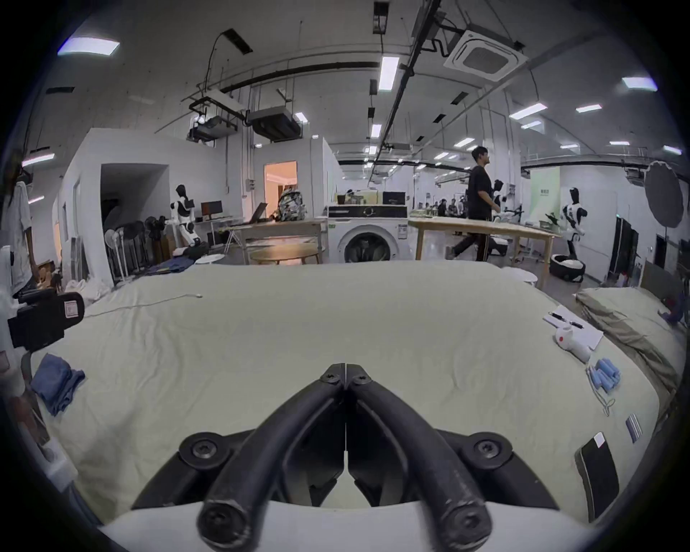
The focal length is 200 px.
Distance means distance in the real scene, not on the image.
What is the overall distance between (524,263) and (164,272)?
498.5cm

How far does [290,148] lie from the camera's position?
5.534m

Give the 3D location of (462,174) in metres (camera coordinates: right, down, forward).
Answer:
(4.631, -4.024, 6.566)

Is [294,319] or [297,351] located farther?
[294,319]

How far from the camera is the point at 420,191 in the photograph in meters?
7.239

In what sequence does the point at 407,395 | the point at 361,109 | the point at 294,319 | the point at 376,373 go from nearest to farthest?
the point at 407,395 < the point at 376,373 < the point at 294,319 < the point at 361,109

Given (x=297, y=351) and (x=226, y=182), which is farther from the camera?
(x=226, y=182)

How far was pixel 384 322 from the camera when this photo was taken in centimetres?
49.7

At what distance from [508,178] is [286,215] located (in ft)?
21.743

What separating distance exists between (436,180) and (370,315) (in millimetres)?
8230

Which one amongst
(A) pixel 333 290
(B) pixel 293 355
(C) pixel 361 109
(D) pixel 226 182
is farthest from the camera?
(C) pixel 361 109

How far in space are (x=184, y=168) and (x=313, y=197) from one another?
3.980 m

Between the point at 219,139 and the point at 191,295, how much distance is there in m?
6.866

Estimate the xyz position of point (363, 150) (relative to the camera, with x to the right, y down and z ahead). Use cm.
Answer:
(76.0, -516.0, 734.0)

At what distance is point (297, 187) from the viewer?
599.1cm

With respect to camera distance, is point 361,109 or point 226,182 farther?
point 361,109

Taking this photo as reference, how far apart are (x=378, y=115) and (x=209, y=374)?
9257mm

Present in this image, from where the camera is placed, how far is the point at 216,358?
357 millimetres

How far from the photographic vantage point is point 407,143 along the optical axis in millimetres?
7084

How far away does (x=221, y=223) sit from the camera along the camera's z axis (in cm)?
503.7

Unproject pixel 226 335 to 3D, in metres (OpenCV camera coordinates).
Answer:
(-0.290, 0.146, 0.435)

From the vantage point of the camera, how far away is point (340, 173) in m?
7.601

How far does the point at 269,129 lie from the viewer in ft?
14.613
